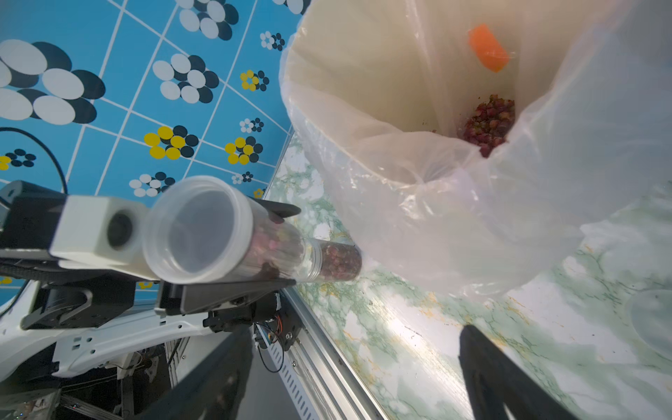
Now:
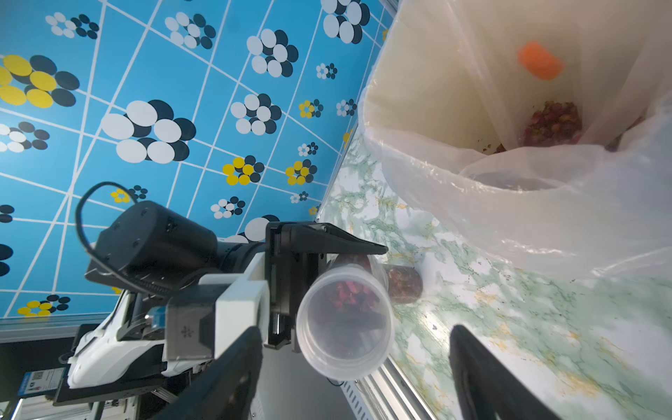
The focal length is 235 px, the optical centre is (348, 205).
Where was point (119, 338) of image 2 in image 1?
moved
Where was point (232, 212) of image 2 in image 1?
[158, 190]
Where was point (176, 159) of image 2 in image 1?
[78, 120]
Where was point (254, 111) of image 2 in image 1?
[184, 75]
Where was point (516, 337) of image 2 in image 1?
[441, 304]
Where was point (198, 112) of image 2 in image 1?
[108, 66]
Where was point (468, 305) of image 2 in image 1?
[401, 278]
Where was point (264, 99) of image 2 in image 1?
[196, 62]
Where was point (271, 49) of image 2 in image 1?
[204, 5]
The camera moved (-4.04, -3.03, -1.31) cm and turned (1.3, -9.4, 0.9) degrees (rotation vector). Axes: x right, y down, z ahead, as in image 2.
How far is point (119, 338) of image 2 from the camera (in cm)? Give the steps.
In image 1: it moved, so can't triangulate
Estimated depth ≈ 25.7 cm
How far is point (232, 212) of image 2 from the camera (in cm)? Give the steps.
In image 1: (158, 190)
Lens distortion: small
With the camera's turn undone = (158, 190) rotated by (-1.3, 9.4, -0.9) degrees = (215, 199)
Parallax in x = 215 − 232 = -17 px
Pixels from centre = 215 − 348 = -133 px
Depth = (focal length × move right − pixels from centre × move ahead) / parallax = (235 × (-4.04) − (-133) × (-1.31)) / (-17) = (-949.4 − 174.23) / (-17) = -1123.63 / (-17) = 66.1 cm
